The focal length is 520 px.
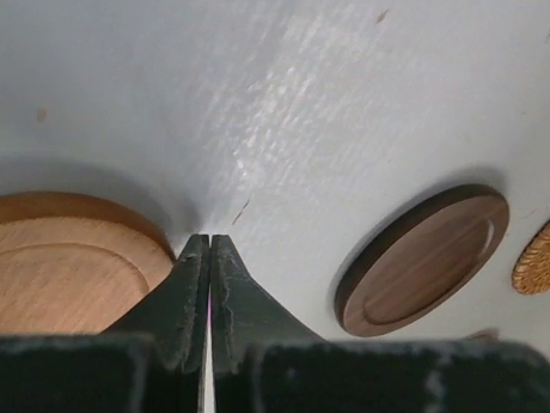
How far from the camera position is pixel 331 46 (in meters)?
0.130

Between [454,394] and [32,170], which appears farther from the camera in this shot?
[32,170]

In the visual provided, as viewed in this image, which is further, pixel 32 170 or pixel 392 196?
pixel 392 196

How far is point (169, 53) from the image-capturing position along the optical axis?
10.8 centimetres

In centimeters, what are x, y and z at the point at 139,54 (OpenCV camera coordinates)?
(-2.9, -3.2, 10.4)

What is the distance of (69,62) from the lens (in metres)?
0.098

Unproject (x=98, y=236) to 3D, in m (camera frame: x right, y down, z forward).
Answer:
(-0.044, 0.007, 0.124)

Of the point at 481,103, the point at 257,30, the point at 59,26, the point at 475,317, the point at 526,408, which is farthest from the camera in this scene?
the point at 475,317

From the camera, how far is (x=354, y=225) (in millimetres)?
196

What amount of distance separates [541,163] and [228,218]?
0.512ft

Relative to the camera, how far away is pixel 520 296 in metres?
0.363

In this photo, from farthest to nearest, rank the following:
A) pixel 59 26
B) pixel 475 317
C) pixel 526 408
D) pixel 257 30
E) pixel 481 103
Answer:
pixel 475 317 > pixel 481 103 > pixel 257 30 > pixel 59 26 > pixel 526 408

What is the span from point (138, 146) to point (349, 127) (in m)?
0.066

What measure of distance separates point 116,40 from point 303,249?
0.363 feet

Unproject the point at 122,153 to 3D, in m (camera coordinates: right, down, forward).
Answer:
(-0.037, -0.013, 0.120)

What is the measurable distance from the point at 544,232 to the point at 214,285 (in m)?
0.244

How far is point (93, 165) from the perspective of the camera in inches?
4.63

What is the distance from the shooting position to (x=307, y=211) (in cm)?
17.4

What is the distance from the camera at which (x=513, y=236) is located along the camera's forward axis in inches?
11.14

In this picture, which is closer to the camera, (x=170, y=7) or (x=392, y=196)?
(x=170, y=7)

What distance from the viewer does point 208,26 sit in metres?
0.109

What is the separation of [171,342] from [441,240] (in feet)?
0.573

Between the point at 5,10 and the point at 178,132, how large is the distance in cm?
4.9
